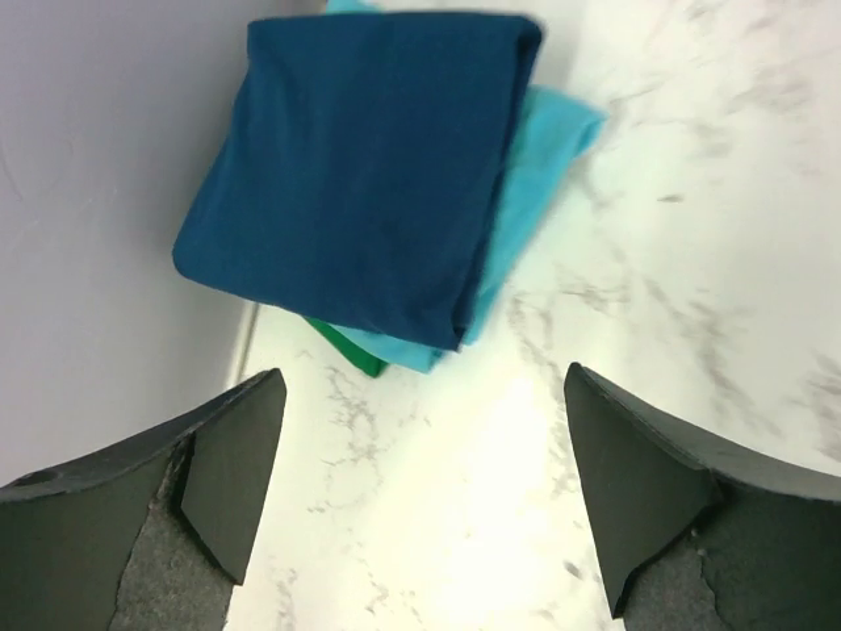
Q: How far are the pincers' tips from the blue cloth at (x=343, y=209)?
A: About 0.192 m.
